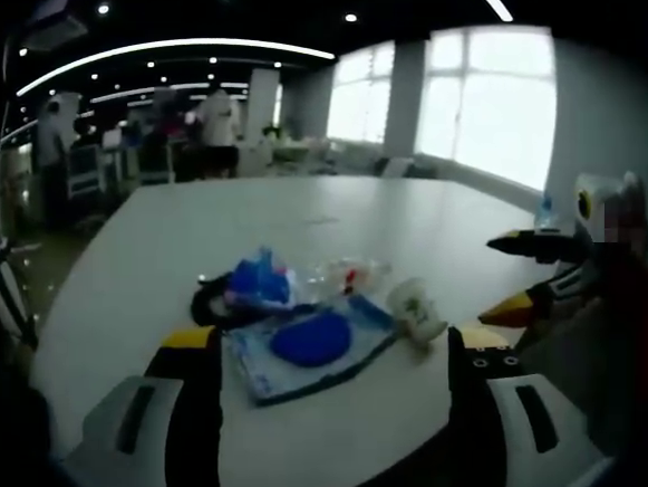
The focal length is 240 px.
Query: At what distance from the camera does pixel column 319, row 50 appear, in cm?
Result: About 335cm.
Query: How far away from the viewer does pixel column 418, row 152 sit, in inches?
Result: 108in, roughly.
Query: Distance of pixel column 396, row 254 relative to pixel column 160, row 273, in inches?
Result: Somewhere around 20in.
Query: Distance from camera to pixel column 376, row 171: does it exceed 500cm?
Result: no
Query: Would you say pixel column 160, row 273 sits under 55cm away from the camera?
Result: yes
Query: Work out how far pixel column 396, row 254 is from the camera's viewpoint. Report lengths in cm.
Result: 54cm, roughly.
